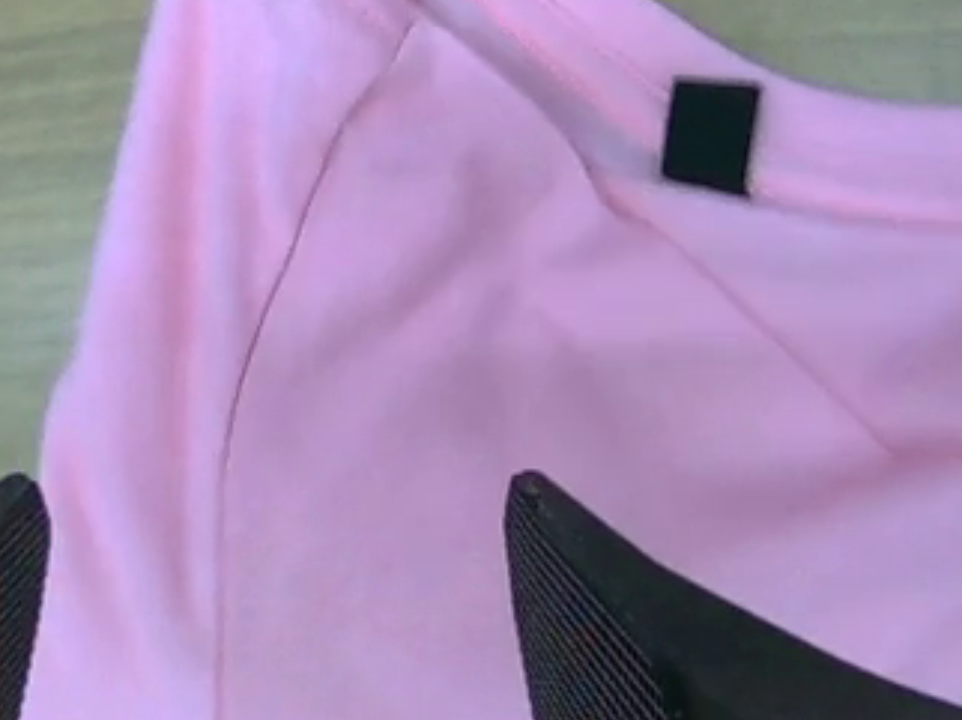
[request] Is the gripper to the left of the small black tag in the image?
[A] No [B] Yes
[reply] B
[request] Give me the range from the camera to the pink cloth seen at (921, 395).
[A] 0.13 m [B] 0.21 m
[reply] B
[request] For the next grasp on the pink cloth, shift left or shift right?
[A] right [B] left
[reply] A
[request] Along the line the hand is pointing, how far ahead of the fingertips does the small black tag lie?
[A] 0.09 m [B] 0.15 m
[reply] A
